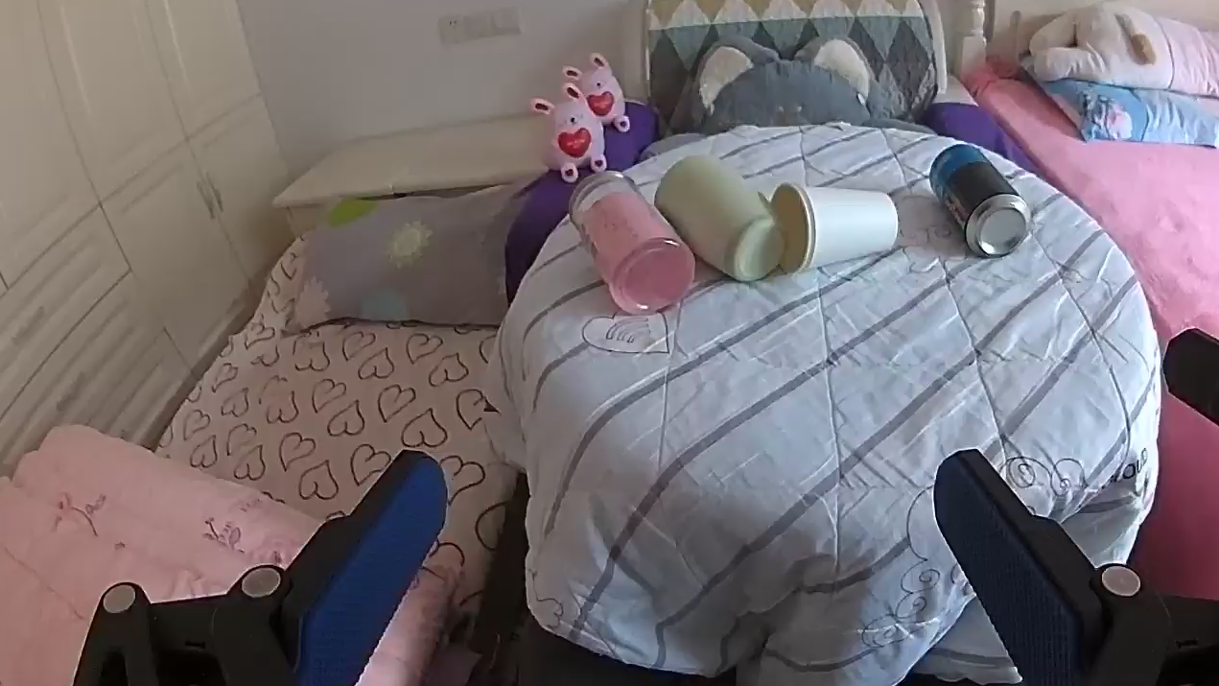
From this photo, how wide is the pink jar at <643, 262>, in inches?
2.5 in.
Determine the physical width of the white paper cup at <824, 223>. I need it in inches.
2.3 in.
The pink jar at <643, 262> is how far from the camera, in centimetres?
43.2 cm.
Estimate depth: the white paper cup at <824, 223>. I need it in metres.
0.447 m.
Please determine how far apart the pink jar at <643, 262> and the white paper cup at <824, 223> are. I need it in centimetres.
14.2 cm.
